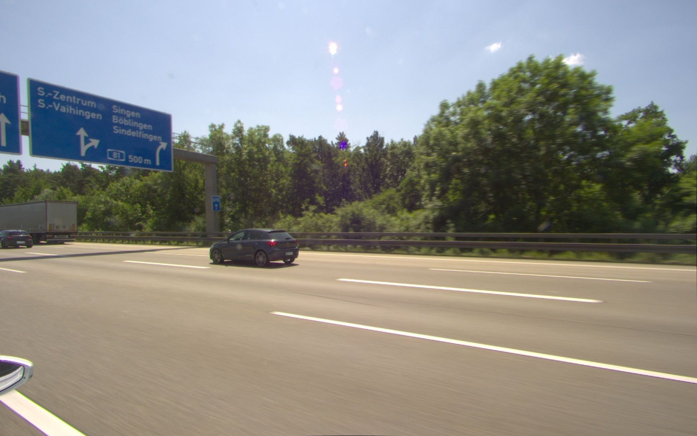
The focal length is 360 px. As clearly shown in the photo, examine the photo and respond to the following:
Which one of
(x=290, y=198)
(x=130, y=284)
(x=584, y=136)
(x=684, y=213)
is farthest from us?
(x=290, y=198)

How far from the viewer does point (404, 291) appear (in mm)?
8374

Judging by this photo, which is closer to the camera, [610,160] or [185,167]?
[610,160]

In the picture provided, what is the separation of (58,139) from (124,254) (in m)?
8.18

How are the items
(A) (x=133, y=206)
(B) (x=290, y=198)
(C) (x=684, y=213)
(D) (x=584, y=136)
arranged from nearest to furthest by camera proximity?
(C) (x=684, y=213) < (D) (x=584, y=136) < (B) (x=290, y=198) < (A) (x=133, y=206)

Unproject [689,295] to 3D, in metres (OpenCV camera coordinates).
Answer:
(7.51, 1.49, 7.86)

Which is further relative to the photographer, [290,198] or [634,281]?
[290,198]

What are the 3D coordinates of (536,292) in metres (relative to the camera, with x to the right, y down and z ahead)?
(4.25, 1.48, 8.08)

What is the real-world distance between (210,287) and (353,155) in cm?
5314

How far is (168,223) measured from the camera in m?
44.1

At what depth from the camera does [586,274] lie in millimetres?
11206

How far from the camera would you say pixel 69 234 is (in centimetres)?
3291

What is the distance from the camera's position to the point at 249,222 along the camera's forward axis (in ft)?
110

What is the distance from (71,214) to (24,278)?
96.6ft

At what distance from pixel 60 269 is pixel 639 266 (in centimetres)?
2135

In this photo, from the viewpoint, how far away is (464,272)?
11.6m

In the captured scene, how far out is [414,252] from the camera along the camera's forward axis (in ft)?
64.3

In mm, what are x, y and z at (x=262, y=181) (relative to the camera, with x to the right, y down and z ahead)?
(-9908, -4707, 40807)

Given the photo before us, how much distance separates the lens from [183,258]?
17400 millimetres

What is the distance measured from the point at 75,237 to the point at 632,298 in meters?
42.3

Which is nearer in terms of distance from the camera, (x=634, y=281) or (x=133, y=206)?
(x=634, y=281)

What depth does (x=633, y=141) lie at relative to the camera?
71.7 ft

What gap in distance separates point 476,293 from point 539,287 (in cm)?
203
